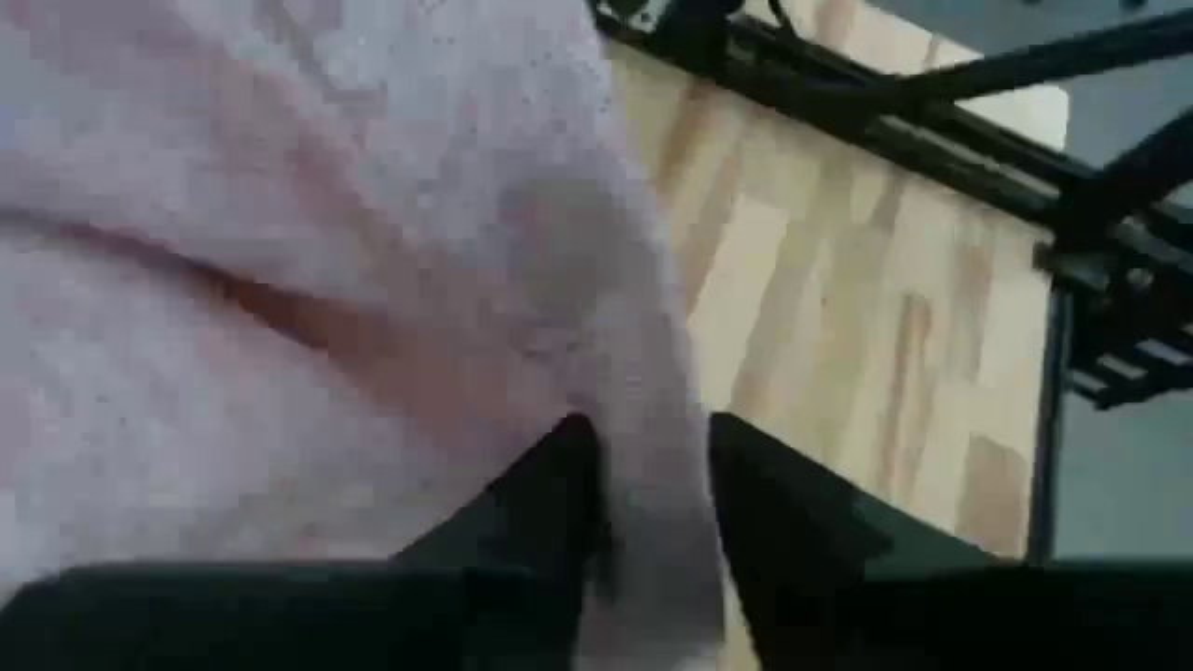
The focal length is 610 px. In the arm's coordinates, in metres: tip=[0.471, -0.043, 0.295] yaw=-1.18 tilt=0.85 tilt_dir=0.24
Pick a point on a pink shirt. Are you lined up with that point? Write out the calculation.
Pink shirt: pixel (642, 429)
Spot straight below the gripper: (656, 446)
Gap right in the image: about -0.007 m
Gap up in the image: about -0.003 m
Image right, in the arm's axes = (cos(yaw), sin(yaw)) = (cos(-1.18), sin(-1.18)) = (0.381, -0.925)
Image up, in the arm's axes = (-sin(yaw), cos(yaw)) = (0.925, 0.381)
Move = gap right * image right + gap up * image up = -0.007 * (0.381, -0.925) + (-0.003) * (0.925, 0.381) = (-0.005, 0.005) m
Goal = tip + move = (0.471, -0.043) + (-0.005, 0.005) = (0.466, -0.038) m
Distance to move = sqrt((-0.005)^2 + 0.005^2) = 0.007 m
Lined up (within 0.02 m)? 0.007 < 0.02, so yes
